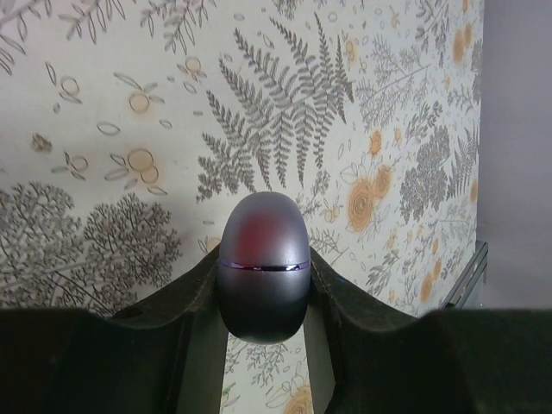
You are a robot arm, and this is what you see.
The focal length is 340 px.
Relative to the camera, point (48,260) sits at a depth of 12.5 centimetres.
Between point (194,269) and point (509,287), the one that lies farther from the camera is point (509,287).
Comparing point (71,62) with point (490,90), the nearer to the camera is point (71,62).
